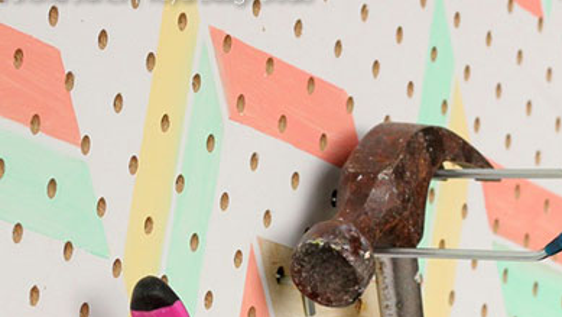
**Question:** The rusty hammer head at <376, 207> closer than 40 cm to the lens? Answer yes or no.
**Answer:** No

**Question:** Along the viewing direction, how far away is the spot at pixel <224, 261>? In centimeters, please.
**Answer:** About 94.8 cm

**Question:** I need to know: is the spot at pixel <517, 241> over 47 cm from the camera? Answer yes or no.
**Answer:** Yes

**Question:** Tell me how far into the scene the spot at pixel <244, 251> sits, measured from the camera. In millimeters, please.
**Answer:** About 958 mm

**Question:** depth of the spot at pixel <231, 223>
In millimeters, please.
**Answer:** About 949 mm

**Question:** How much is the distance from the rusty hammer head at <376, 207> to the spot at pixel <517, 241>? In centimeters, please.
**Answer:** About 21.8 cm

